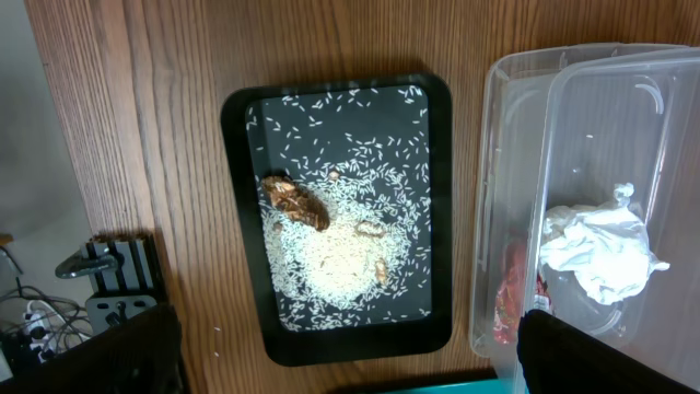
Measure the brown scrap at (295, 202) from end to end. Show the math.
Physical span ≈ 7.5 cm
Edges: (262, 180), (328, 225)
Span in the image = √((328 − 262)² + (225 − 180)²) = 80 px
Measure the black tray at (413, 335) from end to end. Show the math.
Physical span ≈ 28.4 cm
Edges: (333, 83), (356, 358)
Span in the image = √((356 − 333)² + (358 − 83)²) = 276 px
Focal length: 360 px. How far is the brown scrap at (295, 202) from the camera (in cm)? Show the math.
Distance = focal length × physical span / span in the image = 360 × 7.5 / 80 = 33.8 cm
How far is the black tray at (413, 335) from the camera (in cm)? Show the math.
Distance = focal length × physical span / span in the image = 360 × 28.4 / 276 = 37.0 cm
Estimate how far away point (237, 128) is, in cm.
31.5
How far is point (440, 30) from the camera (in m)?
0.30
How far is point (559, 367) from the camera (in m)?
0.08
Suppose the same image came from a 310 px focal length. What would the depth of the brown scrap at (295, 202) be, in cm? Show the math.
Distance = focal length × physical span / span in the image = 310 × 7.5 / 80 = 29.1 cm
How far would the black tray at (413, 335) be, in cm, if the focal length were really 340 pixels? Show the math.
Distance = focal length × physical span / span in the image = 340 × 28.4 / 276 = 35.0 cm
